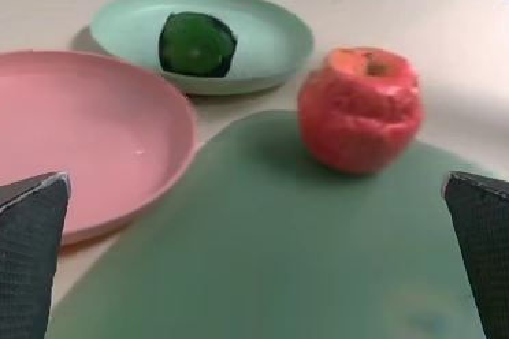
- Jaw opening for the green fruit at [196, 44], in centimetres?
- 5.6 cm
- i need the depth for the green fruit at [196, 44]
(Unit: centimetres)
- 38.3 cm
